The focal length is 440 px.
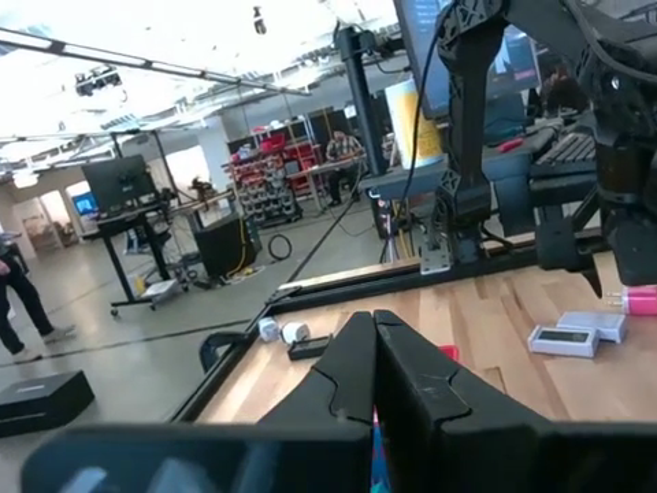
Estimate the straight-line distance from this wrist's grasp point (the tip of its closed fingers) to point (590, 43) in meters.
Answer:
0.398

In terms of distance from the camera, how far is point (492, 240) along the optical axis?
2.496 feet

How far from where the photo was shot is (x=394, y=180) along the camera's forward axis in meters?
1.130

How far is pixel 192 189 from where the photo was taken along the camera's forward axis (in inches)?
196.30

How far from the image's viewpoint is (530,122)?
1233mm

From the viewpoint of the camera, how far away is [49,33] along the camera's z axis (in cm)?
364.3

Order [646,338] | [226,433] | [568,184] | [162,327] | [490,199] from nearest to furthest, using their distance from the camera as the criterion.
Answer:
1. [226,433]
2. [646,338]
3. [490,199]
4. [568,184]
5. [162,327]

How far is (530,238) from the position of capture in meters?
0.784

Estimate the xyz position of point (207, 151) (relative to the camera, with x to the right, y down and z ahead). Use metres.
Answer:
(-1.412, -1.110, 5.192)

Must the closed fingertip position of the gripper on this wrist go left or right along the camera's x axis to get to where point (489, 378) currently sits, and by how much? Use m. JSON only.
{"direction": "right", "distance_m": 0.155}

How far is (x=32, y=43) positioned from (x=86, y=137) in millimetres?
1724

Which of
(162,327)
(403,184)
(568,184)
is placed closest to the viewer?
(568,184)

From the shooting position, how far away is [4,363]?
12.217 feet

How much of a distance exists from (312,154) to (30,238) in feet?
11.216

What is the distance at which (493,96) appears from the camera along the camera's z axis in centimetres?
118.8

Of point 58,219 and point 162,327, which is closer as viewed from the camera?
point 162,327

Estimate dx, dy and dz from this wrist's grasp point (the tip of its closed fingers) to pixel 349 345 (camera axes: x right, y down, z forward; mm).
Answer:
(-7, -1, -25)

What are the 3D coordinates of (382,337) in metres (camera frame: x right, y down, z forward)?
(0.011, 0.018, 0.088)

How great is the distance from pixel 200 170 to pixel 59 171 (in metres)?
1.575

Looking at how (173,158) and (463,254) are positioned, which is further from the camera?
(173,158)

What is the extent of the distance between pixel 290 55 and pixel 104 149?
235.7 cm

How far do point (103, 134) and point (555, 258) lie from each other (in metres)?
5.405

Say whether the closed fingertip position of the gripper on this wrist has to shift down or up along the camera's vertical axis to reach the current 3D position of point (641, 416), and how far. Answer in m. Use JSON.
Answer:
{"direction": "down", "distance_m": 0.116}

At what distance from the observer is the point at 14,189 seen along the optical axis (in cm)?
503.7

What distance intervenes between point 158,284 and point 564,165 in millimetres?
4164

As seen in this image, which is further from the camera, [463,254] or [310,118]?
[310,118]

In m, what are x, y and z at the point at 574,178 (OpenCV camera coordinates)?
(0.512, -0.141, 0.914)
